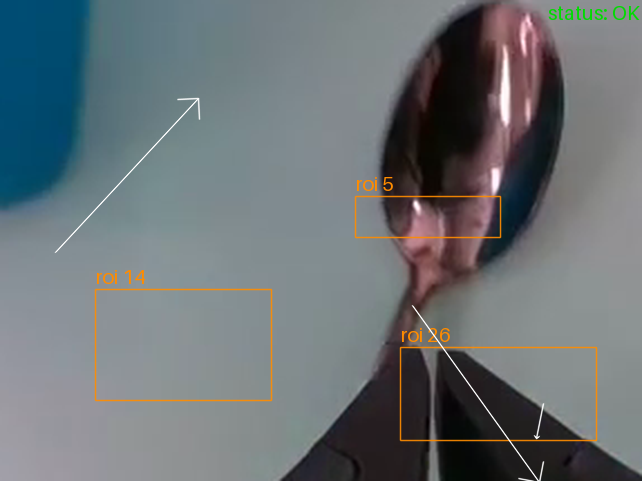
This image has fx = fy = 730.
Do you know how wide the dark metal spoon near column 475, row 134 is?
1.2 in.
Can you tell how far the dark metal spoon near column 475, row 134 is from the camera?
5.3 in.
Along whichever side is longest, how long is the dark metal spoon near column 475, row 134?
2.4 in.
